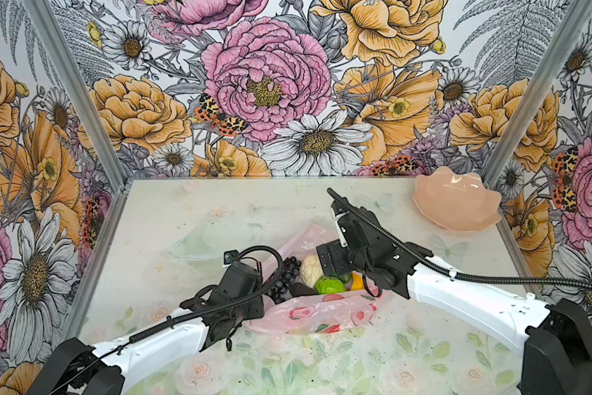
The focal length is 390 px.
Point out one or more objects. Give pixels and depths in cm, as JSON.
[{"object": "pink scalloped bowl", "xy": [456, 202], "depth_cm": 113.8}]
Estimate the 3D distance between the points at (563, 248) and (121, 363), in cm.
100.4
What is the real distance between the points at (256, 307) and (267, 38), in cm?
63.4
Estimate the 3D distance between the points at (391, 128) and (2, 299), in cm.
102.9
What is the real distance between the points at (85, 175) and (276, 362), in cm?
73.4
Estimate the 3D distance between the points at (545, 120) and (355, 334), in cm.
74.4
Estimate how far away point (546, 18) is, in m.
0.90
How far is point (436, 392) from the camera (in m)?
0.83
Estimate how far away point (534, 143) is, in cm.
106.0
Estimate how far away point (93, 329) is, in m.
0.92
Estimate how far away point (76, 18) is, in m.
0.89
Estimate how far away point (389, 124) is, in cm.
112.7
